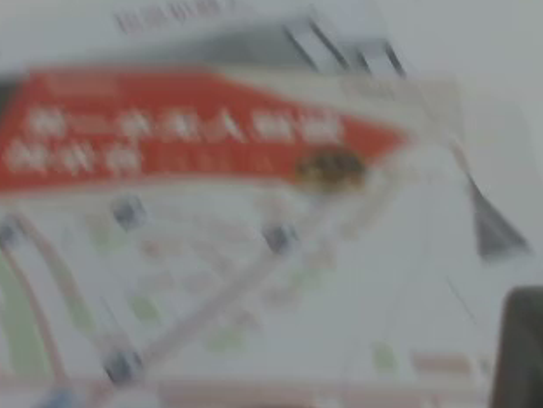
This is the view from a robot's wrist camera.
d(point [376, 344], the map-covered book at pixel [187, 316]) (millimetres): 54
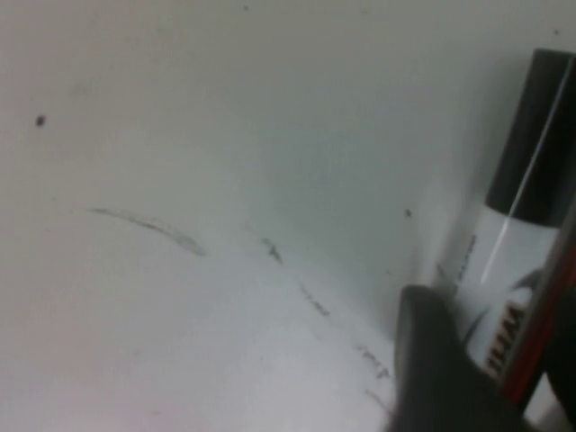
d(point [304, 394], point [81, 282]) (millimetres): 62
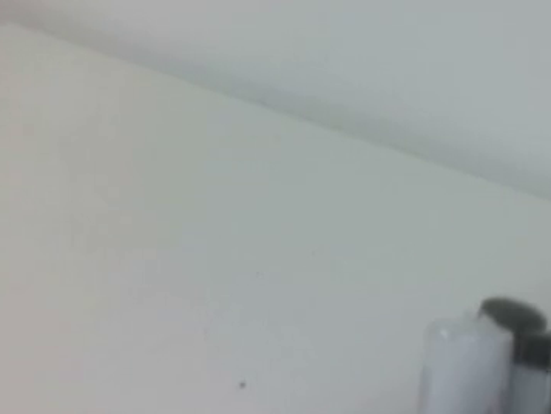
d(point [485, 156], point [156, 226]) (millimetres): 207
